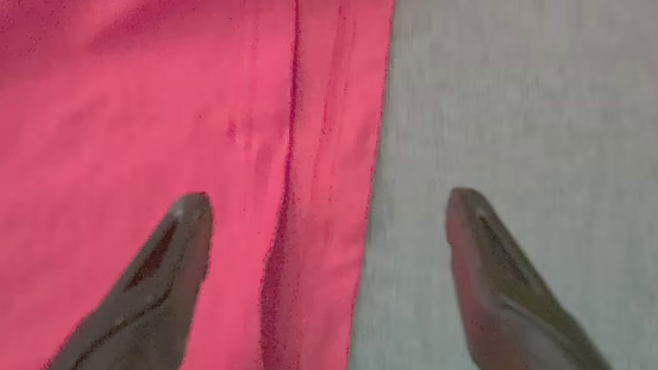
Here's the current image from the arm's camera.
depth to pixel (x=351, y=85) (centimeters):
17.5
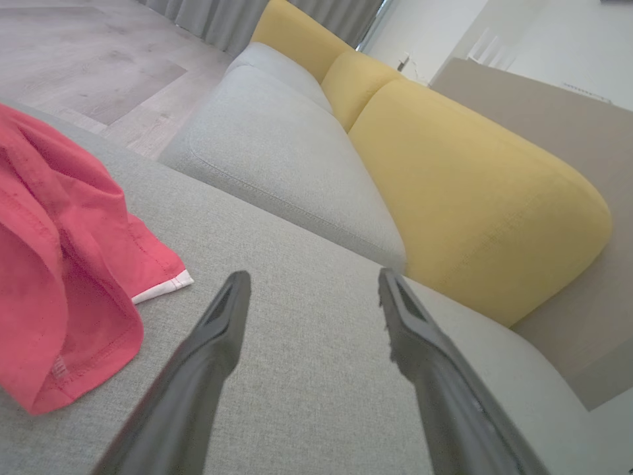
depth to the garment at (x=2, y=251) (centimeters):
14.7
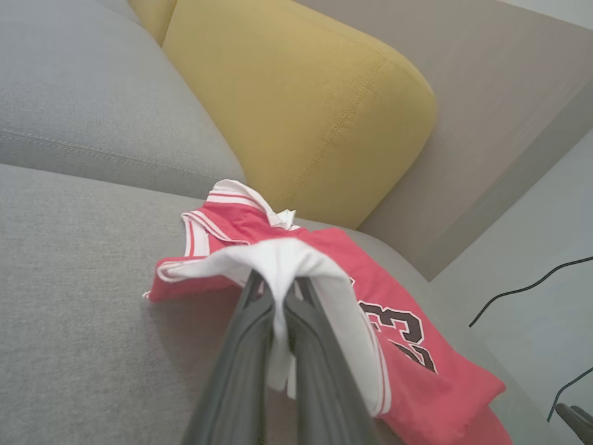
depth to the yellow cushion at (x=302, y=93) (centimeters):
61.3
